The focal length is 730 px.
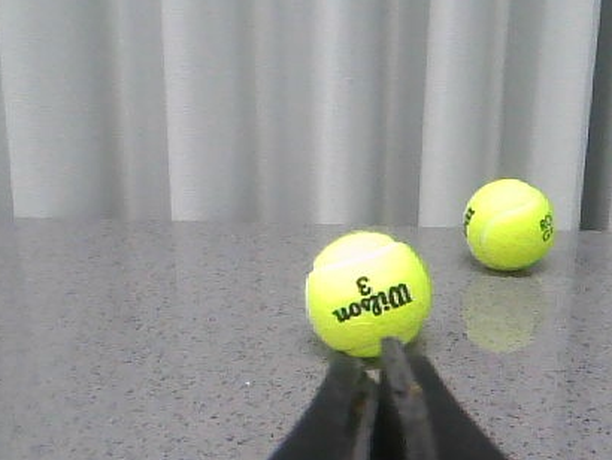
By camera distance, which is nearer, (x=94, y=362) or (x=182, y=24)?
(x=94, y=362)

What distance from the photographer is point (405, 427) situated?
0.094 m

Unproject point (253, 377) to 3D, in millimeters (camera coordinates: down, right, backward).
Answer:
(76, -27, -382)

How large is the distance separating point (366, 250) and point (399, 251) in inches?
0.71

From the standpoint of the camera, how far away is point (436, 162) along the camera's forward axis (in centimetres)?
65.8

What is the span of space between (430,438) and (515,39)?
2.012 ft

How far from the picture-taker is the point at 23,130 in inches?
27.10

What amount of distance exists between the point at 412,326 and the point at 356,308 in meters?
0.035

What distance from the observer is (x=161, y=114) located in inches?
27.30

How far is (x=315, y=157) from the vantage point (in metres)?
0.677

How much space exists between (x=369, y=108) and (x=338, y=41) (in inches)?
2.68

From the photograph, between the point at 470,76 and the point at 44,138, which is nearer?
the point at 470,76

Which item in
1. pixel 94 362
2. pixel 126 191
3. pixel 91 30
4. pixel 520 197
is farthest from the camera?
pixel 126 191

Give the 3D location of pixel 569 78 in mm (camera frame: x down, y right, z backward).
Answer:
(-133, 230, -626)

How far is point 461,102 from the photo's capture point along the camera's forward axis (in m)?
0.643

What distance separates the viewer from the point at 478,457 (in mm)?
83

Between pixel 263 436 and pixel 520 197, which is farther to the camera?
pixel 520 197

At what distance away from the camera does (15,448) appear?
326 mm

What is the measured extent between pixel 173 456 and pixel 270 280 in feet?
0.734

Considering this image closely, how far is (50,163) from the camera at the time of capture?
0.704m

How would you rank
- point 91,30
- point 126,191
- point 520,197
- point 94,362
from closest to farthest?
point 94,362 < point 520,197 < point 91,30 < point 126,191

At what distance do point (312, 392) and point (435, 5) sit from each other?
39.4 centimetres

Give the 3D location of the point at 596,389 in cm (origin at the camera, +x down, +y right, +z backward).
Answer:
(8.0, 14.6, -35.9)
